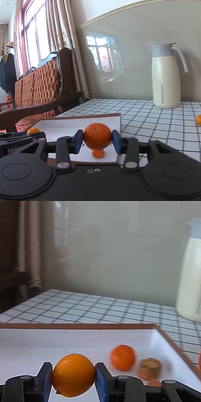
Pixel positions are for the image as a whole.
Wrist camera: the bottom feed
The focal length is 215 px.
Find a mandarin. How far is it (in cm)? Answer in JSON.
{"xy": [122, 357], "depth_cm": 29.8}
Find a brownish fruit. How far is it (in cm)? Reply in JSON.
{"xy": [151, 366], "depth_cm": 28.4}
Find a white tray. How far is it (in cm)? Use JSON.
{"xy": [22, 344], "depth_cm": 35.9}
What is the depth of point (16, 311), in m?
0.539
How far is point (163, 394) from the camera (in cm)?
8.6
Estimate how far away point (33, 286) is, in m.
0.770
